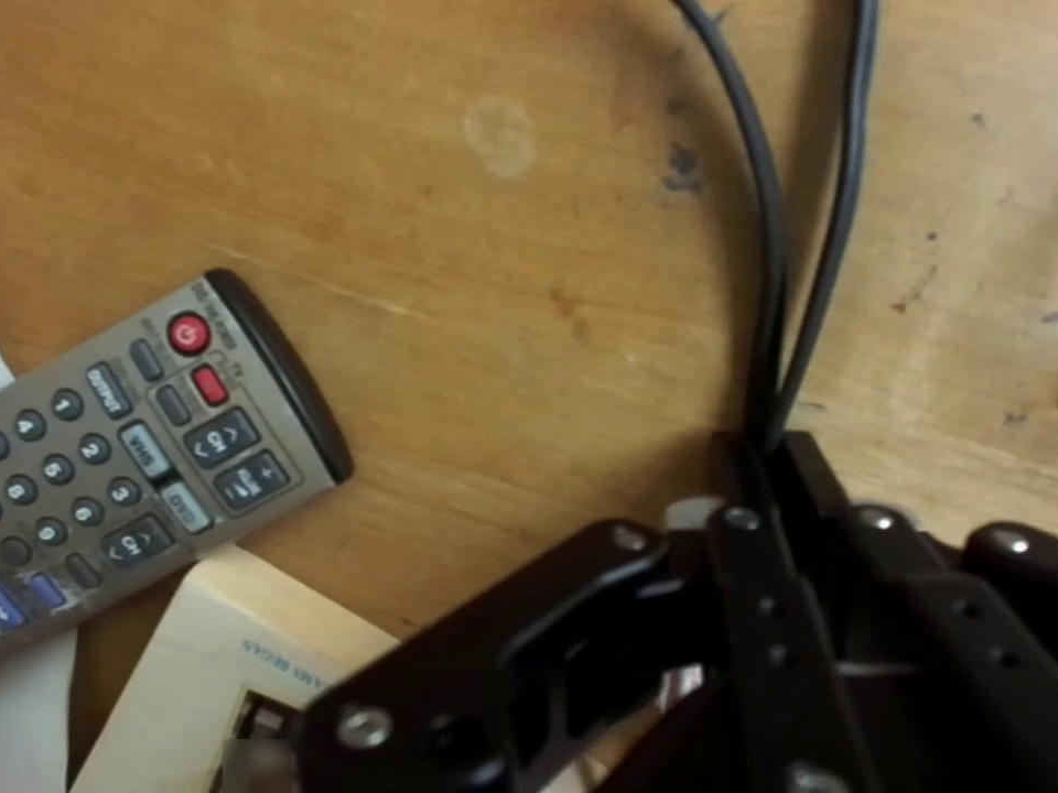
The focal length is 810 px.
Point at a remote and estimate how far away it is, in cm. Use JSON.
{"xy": [100, 475], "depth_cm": 16.7}
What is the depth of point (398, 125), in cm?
16.2
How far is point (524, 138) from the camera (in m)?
0.161
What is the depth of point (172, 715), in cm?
17.7
